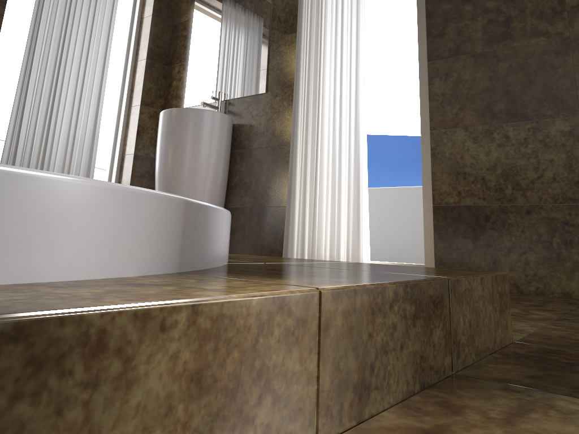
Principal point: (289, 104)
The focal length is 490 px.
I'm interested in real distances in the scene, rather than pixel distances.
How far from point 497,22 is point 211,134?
1.66m

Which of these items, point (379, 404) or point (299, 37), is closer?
point (379, 404)

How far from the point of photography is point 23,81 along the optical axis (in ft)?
9.30

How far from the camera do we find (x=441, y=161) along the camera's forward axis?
2.31 metres

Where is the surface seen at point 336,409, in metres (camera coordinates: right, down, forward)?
(0.04, 0.27, 0.44)

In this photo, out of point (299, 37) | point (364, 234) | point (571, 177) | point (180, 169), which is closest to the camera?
point (571, 177)

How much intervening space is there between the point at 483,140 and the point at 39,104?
2455mm

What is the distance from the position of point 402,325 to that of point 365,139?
6.59 feet

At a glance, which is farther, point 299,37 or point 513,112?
point 299,37

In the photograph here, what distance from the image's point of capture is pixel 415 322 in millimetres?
589

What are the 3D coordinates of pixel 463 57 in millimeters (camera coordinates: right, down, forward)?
(844, -230, 2371)

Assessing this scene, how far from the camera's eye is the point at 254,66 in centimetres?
320

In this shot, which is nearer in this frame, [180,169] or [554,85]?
[554,85]

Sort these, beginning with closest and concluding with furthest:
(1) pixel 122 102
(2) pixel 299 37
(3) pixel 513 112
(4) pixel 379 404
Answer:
1. (4) pixel 379 404
2. (3) pixel 513 112
3. (2) pixel 299 37
4. (1) pixel 122 102

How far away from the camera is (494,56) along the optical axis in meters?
2.28

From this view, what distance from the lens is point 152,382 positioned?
29 cm

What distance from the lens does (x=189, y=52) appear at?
3667 mm

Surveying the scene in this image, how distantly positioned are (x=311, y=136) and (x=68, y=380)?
2.50 meters

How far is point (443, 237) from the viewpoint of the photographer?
7.28ft

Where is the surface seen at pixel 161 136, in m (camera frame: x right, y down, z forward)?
(-0.76, 0.19, 2.92)

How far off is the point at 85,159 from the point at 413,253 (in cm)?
331

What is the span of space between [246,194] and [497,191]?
146 centimetres

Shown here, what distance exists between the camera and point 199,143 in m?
2.84
